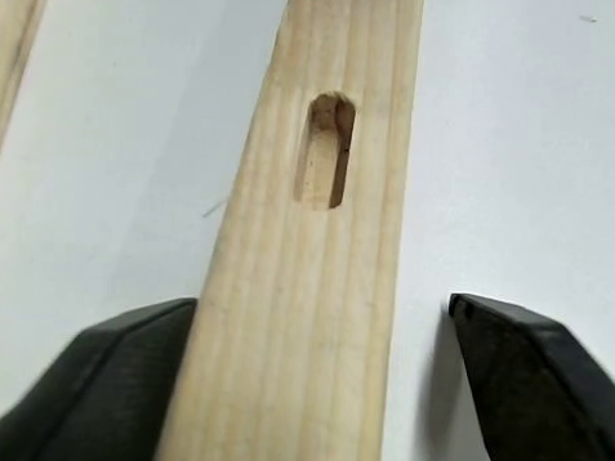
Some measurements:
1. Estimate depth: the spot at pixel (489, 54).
12.5 centimeters
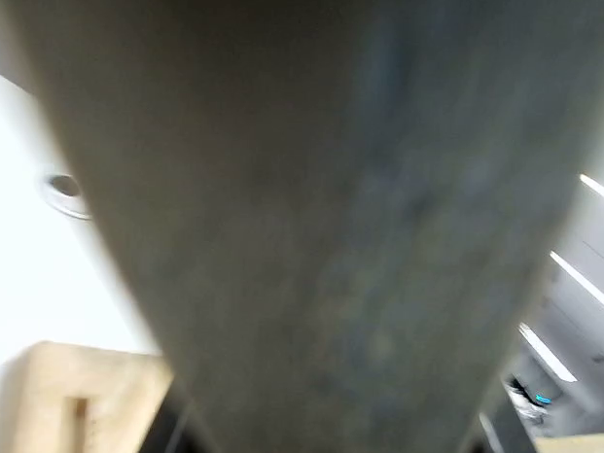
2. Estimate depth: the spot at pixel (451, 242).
4.6 centimeters
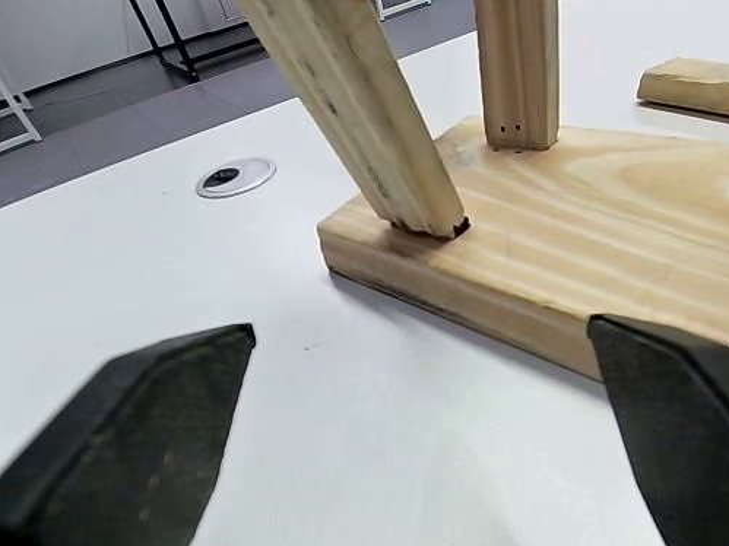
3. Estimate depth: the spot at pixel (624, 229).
16.8 centimeters
